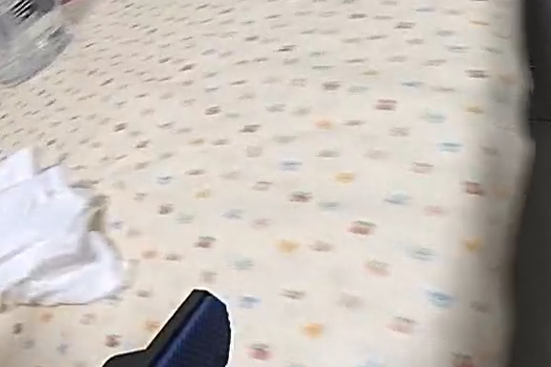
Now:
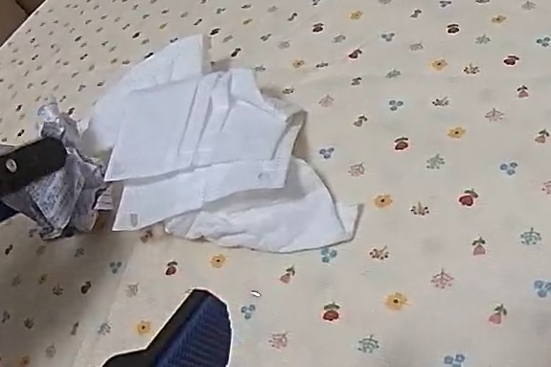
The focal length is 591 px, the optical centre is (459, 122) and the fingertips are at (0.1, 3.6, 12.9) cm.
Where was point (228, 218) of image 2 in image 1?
[47, 283]
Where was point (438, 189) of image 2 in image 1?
[189, 239]
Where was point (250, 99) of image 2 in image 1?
[61, 190]
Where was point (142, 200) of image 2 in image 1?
out of view
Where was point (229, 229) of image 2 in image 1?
[47, 291]
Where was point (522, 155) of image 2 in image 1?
[250, 203]
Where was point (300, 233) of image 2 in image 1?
[95, 287]
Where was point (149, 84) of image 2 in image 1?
out of view
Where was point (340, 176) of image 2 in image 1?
[123, 240]
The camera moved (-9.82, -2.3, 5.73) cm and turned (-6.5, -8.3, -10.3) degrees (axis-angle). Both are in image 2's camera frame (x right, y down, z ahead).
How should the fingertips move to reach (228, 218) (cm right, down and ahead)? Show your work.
Match in image 1: (47, 283)
Lens distortion: too large to triangulate
Depth by eye: about 24.6 cm
Right of the camera: about -10.3 cm
Down from the camera: about 4.3 cm
Offset = (right, down, depth) - fingertips = (-10.3, 4.3, 24.6) - (0.1, 3.6, 12.9) = (-10.4, 0.7, 11.7) cm
Between the fingers? no
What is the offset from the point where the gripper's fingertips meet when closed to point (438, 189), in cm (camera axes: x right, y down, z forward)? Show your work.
Match in image 1: (189, 239)
Lens distortion: too large to triangulate
Depth by eye: about 24.9 cm
Right of the camera = (x - centre x) * depth / focal length = (438 - 459) * 24.9 / 591 = -0.9 cm
Down from the camera = (y - centre y) * depth / focal length = (189 - 122) * 24.9 / 591 = 2.8 cm
Offset = (right, down, depth) - fingertips = (-0.9, 2.8, 24.9) - (0.1, 3.6, 12.9) = (-1.0, -0.8, 12.0) cm
Between the fingers? no
